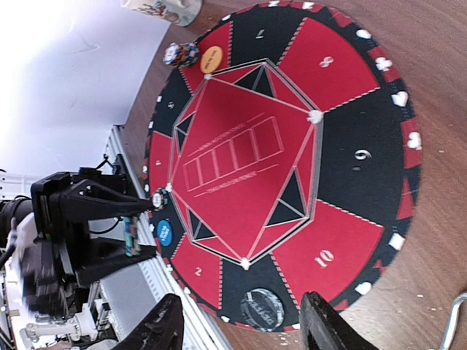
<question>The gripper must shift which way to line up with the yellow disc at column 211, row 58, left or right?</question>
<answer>left</answer>
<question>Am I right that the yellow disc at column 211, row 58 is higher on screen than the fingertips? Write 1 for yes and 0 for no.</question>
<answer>1</answer>
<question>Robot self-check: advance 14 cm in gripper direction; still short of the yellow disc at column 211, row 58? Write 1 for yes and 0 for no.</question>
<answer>1</answer>
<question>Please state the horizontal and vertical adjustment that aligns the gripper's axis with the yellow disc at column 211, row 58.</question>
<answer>left 4.2 cm, up 11.0 cm</answer>
